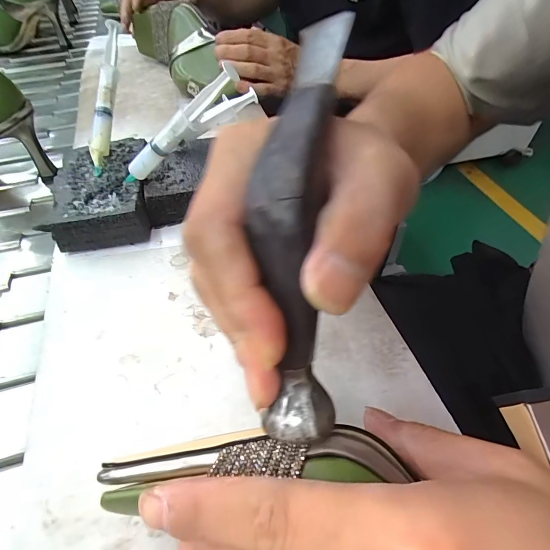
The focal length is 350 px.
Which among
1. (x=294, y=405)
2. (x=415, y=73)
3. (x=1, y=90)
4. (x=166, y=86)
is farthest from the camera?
(x=166, y=86)

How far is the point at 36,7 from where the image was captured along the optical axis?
755 millimetres

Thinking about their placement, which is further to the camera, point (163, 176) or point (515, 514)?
point (163, 176)

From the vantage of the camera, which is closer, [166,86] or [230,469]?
[230,469]

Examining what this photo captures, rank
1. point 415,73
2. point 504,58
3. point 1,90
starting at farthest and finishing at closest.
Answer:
point 1,90
point 415,73
point 504,58

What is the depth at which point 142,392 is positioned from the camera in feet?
0.743

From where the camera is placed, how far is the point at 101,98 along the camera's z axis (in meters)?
0.328

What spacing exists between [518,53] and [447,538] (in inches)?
12.04

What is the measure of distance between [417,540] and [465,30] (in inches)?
13.83

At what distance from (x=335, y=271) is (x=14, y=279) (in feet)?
1.269

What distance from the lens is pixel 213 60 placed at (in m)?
0.500

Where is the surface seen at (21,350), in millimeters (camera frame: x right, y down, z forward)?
(-223, 67, 306)

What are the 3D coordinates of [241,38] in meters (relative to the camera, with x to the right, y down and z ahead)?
(-0.045, -0.323, 0.474)

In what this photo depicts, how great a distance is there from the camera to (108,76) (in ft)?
1.071

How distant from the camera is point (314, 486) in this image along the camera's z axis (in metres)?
0.109

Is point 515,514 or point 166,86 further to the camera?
point 166,86

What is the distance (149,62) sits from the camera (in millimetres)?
592

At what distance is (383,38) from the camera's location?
61.7cm

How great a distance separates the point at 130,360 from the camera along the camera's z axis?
0.785ft

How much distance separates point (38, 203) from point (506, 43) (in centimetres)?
51.1

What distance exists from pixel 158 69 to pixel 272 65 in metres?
0.216

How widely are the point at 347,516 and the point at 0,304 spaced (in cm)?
38.0

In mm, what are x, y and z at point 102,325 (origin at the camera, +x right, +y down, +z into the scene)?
(-129, 38, 260)
